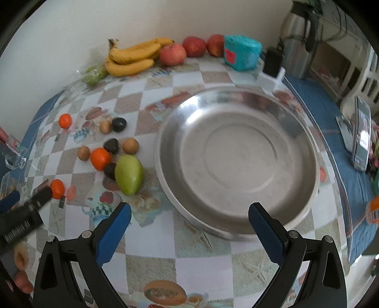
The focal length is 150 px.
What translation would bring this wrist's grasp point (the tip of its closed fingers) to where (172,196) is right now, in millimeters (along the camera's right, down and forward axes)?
(-18, -2, 20)

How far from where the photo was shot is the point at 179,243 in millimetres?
156

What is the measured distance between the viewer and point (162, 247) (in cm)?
15.4

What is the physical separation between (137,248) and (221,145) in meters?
0.19

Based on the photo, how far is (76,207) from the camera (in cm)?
18.2

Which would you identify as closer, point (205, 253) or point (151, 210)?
point (205, 253)

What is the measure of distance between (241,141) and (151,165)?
141 mm

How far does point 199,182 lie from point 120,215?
0.12 metres

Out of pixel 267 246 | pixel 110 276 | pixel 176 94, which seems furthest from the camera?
pixel 176 94

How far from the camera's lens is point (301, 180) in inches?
6.39

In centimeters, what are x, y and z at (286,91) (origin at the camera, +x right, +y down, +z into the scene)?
(24.0, -17.7, 26.7)

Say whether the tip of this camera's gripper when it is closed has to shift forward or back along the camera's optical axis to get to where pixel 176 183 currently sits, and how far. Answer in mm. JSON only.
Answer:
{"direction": "forward", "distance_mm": 44}

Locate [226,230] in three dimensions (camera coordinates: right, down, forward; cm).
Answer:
(3.7, 6.7, 13.0)

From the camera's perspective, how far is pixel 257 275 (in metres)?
0.12

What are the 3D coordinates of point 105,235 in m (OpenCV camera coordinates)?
(-0.047, 0.041, 0.066)

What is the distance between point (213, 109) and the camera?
0.775 ft

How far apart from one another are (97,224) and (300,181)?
30.2cm

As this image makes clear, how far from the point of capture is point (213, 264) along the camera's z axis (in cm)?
14.0

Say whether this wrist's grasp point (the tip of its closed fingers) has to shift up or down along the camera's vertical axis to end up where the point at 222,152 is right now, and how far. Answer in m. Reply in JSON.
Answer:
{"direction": "up", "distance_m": 0.052}

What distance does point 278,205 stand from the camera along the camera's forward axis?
0.16 meters

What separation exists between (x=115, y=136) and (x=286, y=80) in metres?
0.45

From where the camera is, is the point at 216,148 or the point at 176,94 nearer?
the point at 216,148

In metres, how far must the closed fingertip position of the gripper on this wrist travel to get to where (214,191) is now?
0.06

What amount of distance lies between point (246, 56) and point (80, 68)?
0.61 meters

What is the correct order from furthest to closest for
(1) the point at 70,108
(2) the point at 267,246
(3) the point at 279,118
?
(1) the point at 70,108, (3) the point at 279,118, (2) the point at 267,246

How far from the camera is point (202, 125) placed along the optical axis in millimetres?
229

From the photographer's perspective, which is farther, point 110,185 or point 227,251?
point 110,185
